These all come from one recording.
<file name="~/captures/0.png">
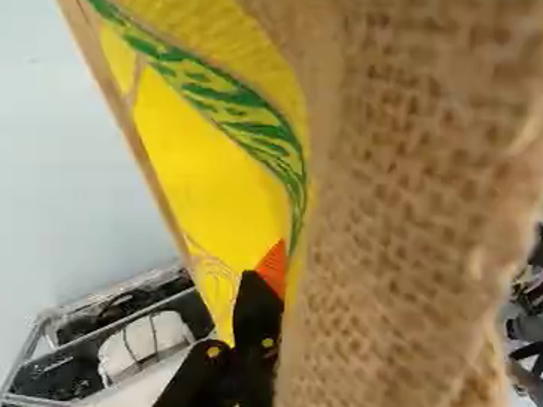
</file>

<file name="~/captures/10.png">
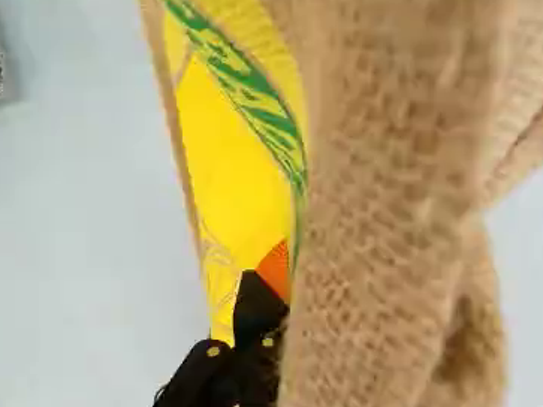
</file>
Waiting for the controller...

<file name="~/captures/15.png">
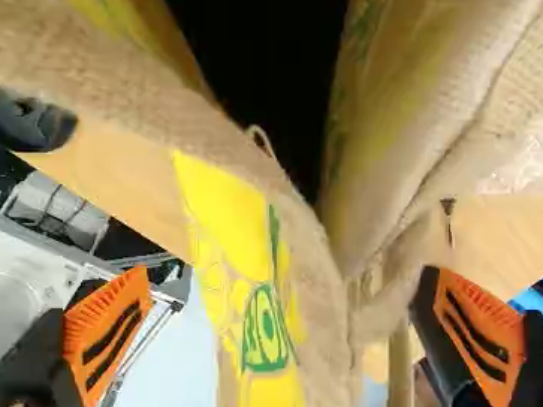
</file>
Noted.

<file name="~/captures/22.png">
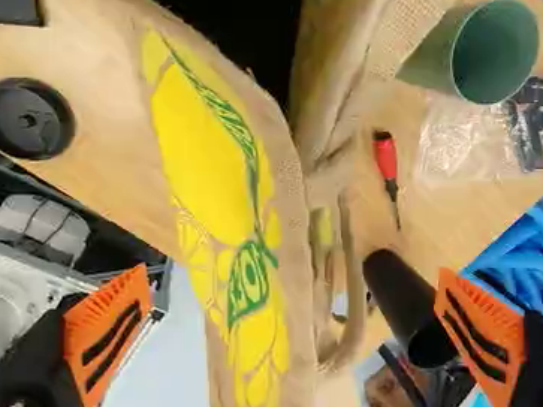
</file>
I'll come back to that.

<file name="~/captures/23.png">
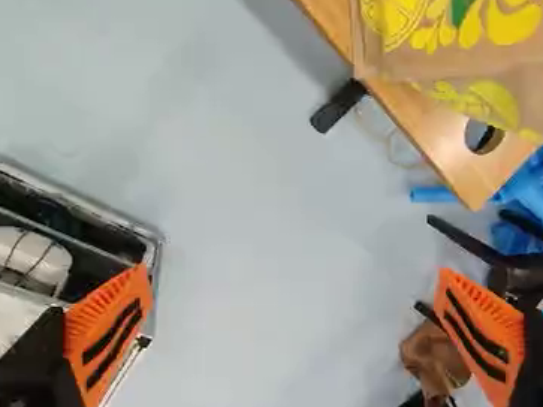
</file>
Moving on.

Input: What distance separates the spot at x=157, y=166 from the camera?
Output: 114.2 centimetres
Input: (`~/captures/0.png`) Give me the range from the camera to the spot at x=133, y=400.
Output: 58.1 centimetres
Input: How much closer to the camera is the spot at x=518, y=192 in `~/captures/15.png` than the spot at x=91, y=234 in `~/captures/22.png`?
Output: 42.9 centimetres
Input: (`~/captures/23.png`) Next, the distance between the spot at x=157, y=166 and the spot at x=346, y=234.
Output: 72.3 centimetres
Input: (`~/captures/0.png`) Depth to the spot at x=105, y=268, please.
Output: 106.8 centimetres
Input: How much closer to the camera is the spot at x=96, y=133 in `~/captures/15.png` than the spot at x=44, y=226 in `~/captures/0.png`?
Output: 62.9 centimetres
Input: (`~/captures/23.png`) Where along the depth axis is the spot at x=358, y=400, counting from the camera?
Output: 168.4 centimetres
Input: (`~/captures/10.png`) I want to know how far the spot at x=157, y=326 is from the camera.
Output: 125.8 centimetres
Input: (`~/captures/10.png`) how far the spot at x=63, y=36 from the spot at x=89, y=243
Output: 66.5 centimetres
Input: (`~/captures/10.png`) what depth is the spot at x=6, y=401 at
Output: 128.1 centimetres
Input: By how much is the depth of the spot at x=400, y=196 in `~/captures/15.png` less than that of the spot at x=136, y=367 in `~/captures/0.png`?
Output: 56.4 centimetres
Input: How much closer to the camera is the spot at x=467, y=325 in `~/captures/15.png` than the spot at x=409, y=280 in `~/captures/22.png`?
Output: 33.1 centimetres
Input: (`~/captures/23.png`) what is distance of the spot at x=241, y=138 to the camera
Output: 116.7 centimetres
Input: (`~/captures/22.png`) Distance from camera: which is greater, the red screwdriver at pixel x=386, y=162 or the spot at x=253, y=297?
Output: the red screwdriver at pixel x=386, y=162
